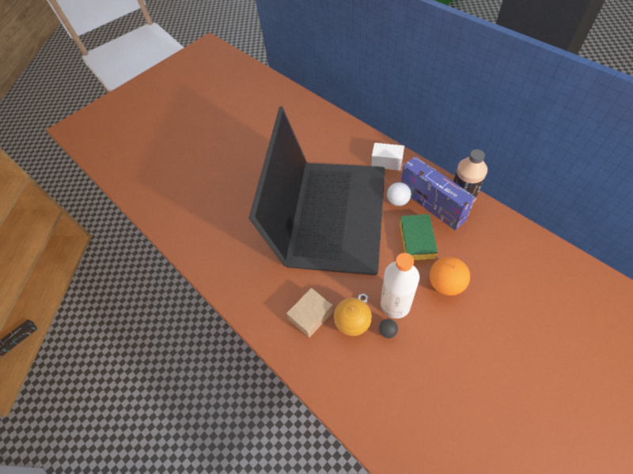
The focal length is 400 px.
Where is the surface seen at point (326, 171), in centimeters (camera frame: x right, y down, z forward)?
(2.6, -17.3, 106.6)

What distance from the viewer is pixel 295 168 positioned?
3.292 feet

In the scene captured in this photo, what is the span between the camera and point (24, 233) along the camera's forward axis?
1786 mm

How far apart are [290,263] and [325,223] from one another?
0.14m

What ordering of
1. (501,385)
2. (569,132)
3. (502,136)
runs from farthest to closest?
(502,136) > (569,132) > (501,385)

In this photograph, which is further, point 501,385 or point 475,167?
point 475,167

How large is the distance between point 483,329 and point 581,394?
7.80 inches

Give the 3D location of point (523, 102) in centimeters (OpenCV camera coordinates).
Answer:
(53.0, -34.6, 103.2)

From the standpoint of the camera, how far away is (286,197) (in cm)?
94.3

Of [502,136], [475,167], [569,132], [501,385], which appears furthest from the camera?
[502,136]

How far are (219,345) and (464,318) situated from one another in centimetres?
115.4

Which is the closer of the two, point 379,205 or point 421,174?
point 421,174

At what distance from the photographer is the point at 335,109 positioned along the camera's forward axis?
121.0 centimetres

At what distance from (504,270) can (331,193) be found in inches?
17.41

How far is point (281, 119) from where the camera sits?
927mm

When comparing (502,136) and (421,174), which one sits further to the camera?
(502,136)

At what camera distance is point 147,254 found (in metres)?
1.97

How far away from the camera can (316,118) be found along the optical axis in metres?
1.20

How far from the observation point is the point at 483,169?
90.0 cm

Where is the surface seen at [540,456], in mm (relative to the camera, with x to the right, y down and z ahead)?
(390, 382, 701)

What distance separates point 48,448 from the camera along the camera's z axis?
1.54m

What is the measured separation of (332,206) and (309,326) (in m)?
0.32

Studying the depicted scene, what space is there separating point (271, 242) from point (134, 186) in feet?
1.66
